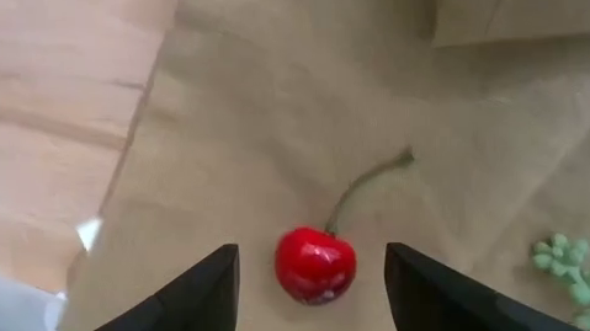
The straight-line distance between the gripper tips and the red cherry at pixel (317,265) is 5 mm.
